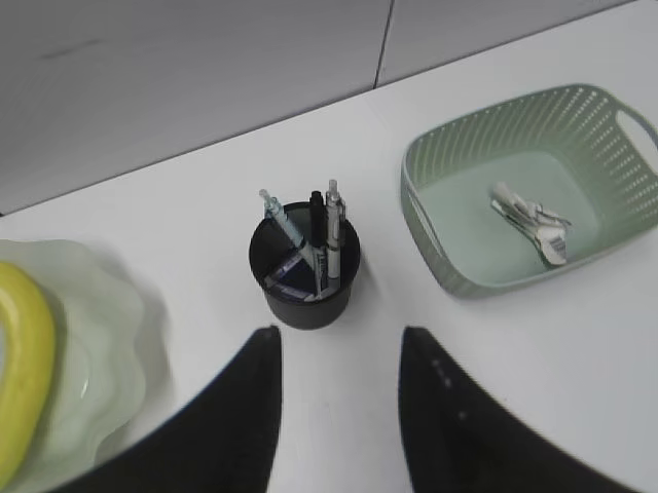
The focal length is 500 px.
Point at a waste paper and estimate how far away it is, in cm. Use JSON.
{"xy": [529, 216], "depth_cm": 47.5}
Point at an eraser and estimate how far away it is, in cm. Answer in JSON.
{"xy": [293, 277], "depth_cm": 39.1}
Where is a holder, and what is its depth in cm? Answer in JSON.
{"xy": [305, 307], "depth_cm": 36.9}
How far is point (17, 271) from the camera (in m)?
0.418
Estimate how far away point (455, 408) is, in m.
0.082
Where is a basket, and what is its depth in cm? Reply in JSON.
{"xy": [617, 134], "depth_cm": 44.8}
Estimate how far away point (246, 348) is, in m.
0.105
